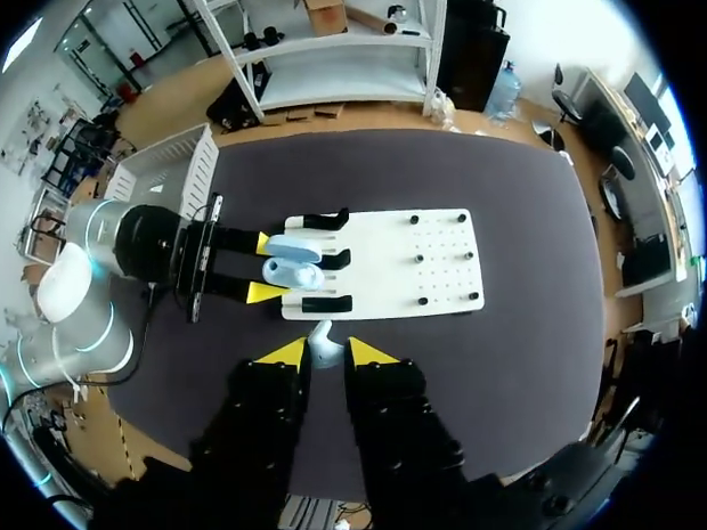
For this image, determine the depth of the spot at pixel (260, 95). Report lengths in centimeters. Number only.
127.1
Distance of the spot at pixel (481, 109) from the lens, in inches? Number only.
51.2
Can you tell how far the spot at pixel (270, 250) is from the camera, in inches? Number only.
7.3
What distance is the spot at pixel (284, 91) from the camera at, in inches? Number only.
50.1
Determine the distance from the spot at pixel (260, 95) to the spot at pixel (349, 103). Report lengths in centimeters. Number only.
62.8
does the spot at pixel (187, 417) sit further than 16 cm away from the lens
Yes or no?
yes
